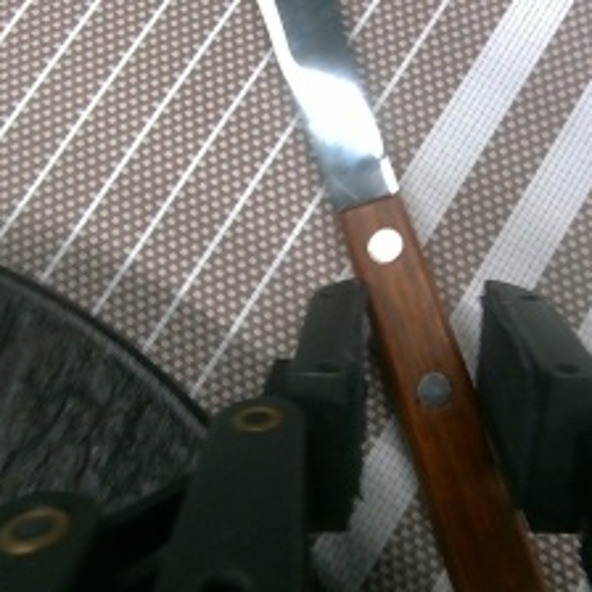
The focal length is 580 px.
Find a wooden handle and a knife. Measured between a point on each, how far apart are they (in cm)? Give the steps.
Wooden handle: at (477, 521), depth ≈ 8.7 cm
Knife: at (495, 577), depth ≈ 8.5 cm
Difference in the image plane ≈ 0.8 cm
Depth difference = 8.7 - 8.5 = 0.2 cm
Straight-line distance = √(difference in the image plane² + depth difference²) = √(0.8² + 0.2²) = 0.8 cm
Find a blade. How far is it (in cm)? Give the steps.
Location: (329, 96)
Edges: (300, 105), (361, 85)
Span in pixels = √((361 - 300)² + (105 - 85)²) = 64 px
Actual span ≈ 1.1 cm
Distance = focal length × actual span / span in pixels = 580 × 1.1 / 64 = 10.0 cm
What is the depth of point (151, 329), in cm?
11.1
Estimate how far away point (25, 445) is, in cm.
8.4
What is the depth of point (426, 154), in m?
0.114
